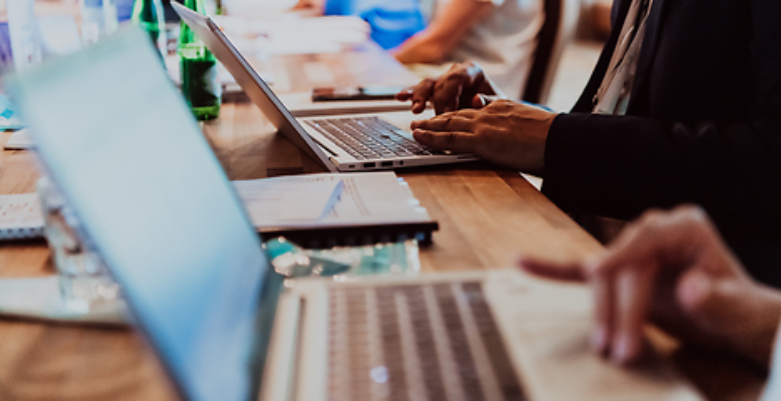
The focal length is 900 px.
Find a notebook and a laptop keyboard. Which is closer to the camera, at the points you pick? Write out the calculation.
Notebook: at (347, 213), depth ≈ 92.4 cm
Laptop keyboard: at (367, 137), depth ≈ 122.8 cm
Depths: 92.4 < 122.8
Closer: notebook
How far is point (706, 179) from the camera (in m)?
1.003
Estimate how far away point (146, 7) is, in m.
1.535
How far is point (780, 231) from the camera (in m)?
1.030
